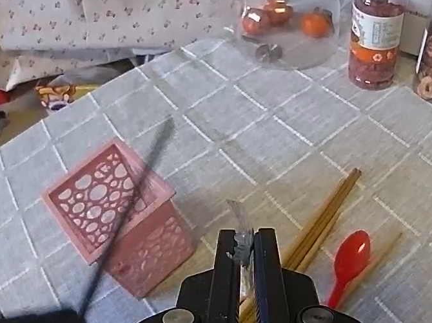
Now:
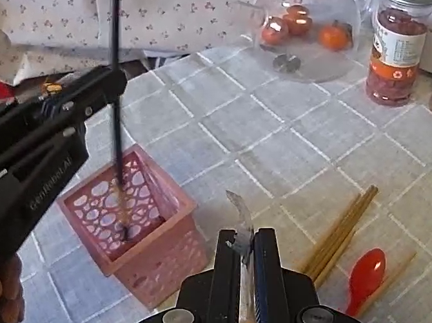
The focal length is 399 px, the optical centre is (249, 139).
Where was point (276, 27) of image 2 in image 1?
[255, 17]
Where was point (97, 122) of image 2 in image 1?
[85, 120]
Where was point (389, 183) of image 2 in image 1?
[373, 165]
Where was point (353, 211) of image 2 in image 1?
[337, 194]
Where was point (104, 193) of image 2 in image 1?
[87, 186]
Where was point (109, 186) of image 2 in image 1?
[92, 179]
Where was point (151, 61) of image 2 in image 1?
[140, 59]
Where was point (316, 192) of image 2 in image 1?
[299, 177]
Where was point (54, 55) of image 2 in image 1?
[44, 58]
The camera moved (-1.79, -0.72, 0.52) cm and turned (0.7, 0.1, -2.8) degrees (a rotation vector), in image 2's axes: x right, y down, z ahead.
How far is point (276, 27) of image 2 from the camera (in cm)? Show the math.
Same point in image 1: (255, 17)
Lens distortion: too large to triangulate
Depth by eye ≈ 45.8 cm
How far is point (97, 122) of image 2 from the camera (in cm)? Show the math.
Same point in image 1: (85, 120)
Lens distortion: too large to triangulate
Depth by eye ≈ 44.8 cm
